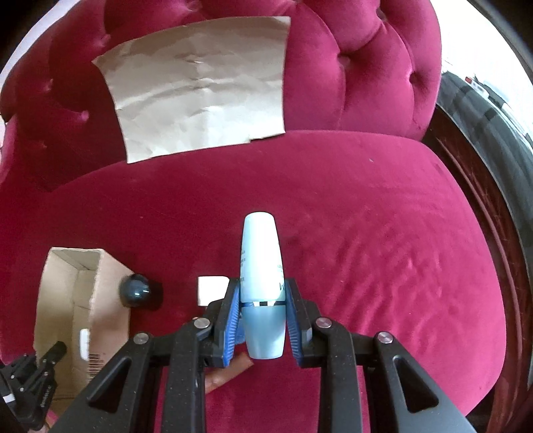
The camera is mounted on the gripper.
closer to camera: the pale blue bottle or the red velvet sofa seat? The pale blue bottle.
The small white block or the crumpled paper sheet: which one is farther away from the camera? The crumpled paper sheet.
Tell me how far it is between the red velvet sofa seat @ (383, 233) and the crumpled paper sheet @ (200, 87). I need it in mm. Around 355 mm.
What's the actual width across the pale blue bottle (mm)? Around 25 mm.
